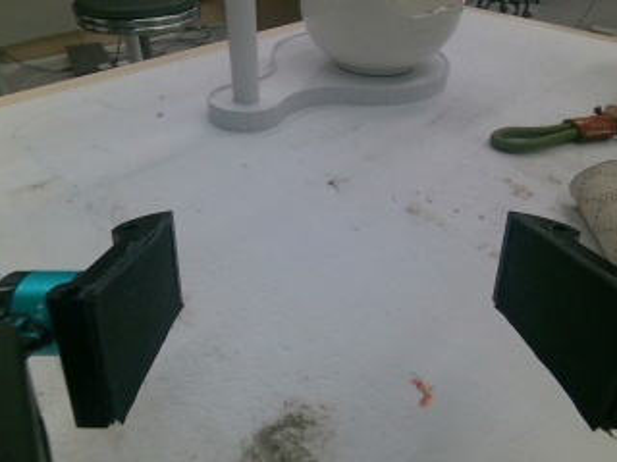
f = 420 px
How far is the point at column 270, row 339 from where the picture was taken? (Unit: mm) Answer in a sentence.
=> The camera is separated from the point at column 270, row 339 by 172 mm.
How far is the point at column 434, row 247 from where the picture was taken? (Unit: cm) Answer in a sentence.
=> From where the picture was taken, the point at column 434, row 247 is about 21.9 cm away.
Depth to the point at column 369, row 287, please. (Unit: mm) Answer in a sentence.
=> The point at column 369, row 287 is at a depth of 196 mm.
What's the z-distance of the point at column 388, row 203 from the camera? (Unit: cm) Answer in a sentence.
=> The distance between the lens and the point at column 388, row 203 is 24.7 cm.
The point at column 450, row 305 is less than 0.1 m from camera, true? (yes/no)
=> No.
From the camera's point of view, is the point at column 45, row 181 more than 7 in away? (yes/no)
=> Yes.
